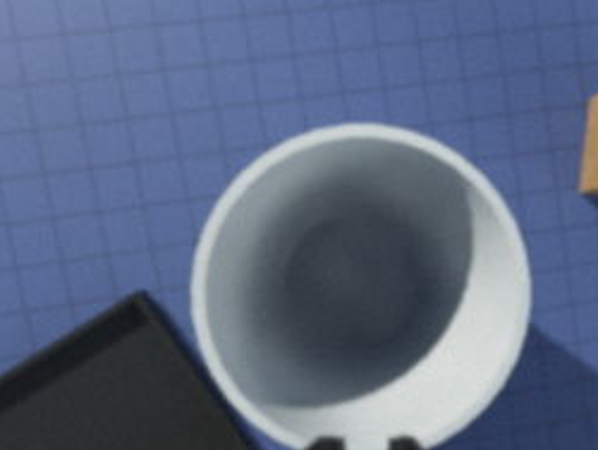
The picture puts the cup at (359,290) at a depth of 26.3 cm.
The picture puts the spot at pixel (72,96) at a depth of 27.7 cm.
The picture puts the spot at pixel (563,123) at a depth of 26.7 cm.
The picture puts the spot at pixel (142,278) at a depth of 27.2 cm.
